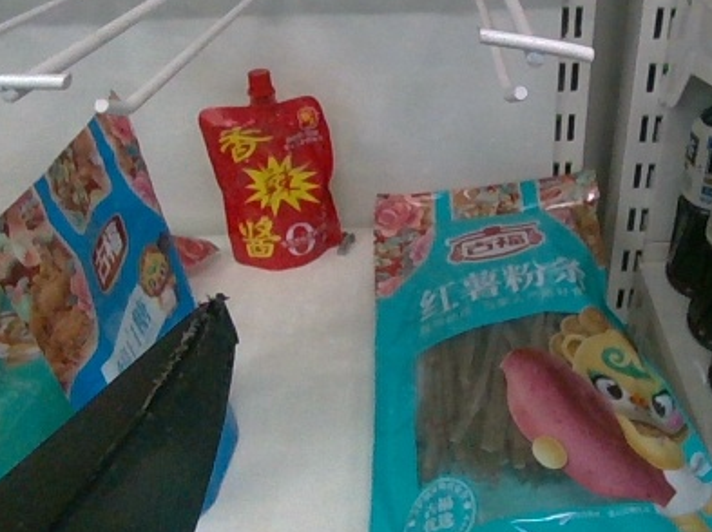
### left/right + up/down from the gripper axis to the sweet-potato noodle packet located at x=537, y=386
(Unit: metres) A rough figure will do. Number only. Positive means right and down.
0.04, 0.27

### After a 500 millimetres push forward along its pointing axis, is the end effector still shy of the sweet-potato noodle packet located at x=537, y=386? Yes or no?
No

